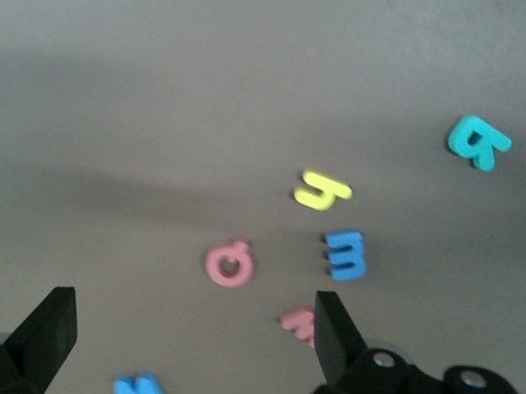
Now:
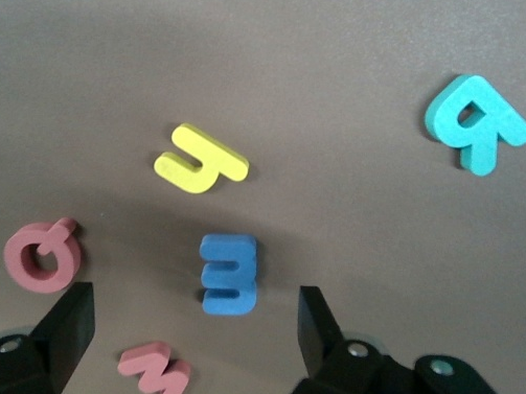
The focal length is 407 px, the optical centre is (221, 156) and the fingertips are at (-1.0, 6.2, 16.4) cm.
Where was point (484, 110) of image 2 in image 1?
[482, 134]
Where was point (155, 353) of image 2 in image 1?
[305, 312]
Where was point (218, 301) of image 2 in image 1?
[341, 271]
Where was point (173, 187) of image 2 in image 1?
[307, 208]
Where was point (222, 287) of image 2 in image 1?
[343, 262]
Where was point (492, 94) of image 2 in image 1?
[484, 125]
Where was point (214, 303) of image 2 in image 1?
[339, 273]
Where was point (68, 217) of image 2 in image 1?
[243, 237]
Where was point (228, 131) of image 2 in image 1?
[334, 169]
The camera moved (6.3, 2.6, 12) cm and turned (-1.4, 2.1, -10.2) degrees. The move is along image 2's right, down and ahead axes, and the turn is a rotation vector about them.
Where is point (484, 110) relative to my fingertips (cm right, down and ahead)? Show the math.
Match in image 1: (482, 134)
Lens distortion: small
Corrected for the turn = (482, 134) rotated by (1.4, -2.1, 10.2) degrees = (462, 169)
Parallax in y = 169 − 110 = 59 px
Pixels from centre = 169 − 156 = 13 px
Depth = (focal length × move down − pixels from centre × move ahead) ÷ parallax = (407 × 2.6 − 13 × 12) ÷ 59 = (1058.2 − 156) ÷ 59 = 902.2 ÷ 59 = 15.3 cm
Right of the camera = (x − centre x) × depth ÷ focal length = (484 − 221) × 15.3 ÷ 407 = 9.9 cm
Down from the camera = (y − centre y) × depth ÷ focal length = (110 − 156) × 15.3 ÷ 407 = -1.7 cm
Offset = (right, down, depth) − fingertips = (9.9, -1.7, 15.3) − (-1.0, 6.2, 16.4) = (10.9, -7.9, -1.1) cm
Between the fingers? no
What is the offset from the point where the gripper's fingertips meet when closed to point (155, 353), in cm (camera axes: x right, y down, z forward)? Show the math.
Match in image 1: (305, 312)
Lens distortion: small
Corrected for the turn = (305, 312) rotated by (1.4, -2.1, 10.2) degrees = (261, 311)
Parallax in x = 261 − 155 = 106 px
Pixels from centre = 261 − 221 = 40 px
Depth = (focal length × move right − pixels from centre × move ahead) ÷ parallax = (407 × 6.3 − 40 × 12) ÷ 106 = (2564.1 − 480) ÷ 106 = 2084.1 ÷ 106 = 19.7 cm
Right of the camera = (x − centre x) × depth ÷ focal length = (155 − 221) × 19.7 ÷ 407 = -3.2 cm
Down from the camera = (y − centre y) × depth ÷ focal length = (353 − 156) × 19.7 ÷ 407 = 9.5 cm
Offset = (right, down, depth) − fingertips = (-3.2, 9.5, 19.7) − (-1.0, 6.2, 16.4) = (-2.2, 3.3, 3.3) cm
Between the fingers? no
